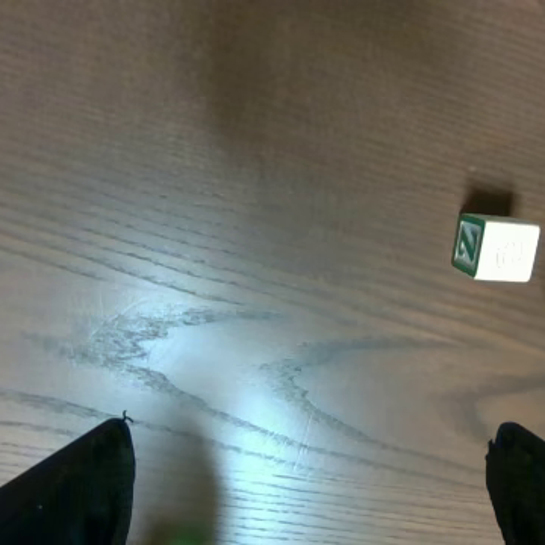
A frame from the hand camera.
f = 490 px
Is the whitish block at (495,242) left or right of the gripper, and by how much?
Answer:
9.0 cm to the right.
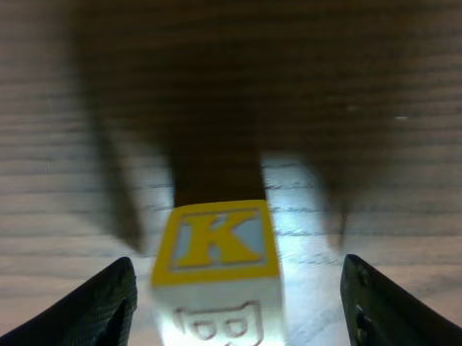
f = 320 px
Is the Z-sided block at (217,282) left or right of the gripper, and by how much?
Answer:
0.3 cm to the left.
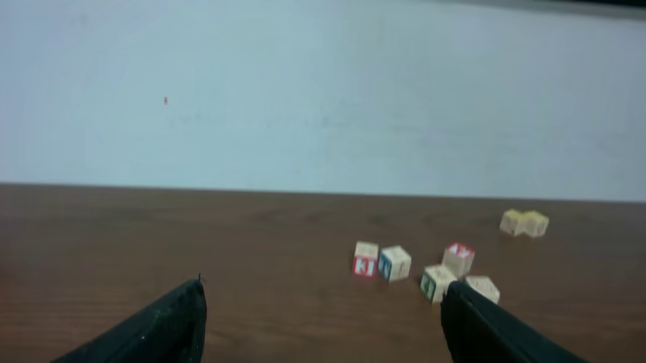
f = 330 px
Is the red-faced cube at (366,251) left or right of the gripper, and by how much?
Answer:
5.4 cm to the right.
